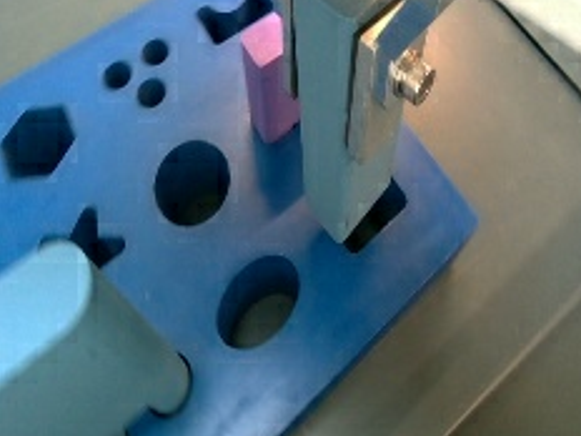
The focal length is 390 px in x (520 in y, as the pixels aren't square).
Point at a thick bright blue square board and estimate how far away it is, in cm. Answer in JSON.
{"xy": [121, 134], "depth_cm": 23.5}
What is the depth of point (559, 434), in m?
0.17
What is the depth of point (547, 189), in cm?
28.6
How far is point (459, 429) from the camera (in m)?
0.22
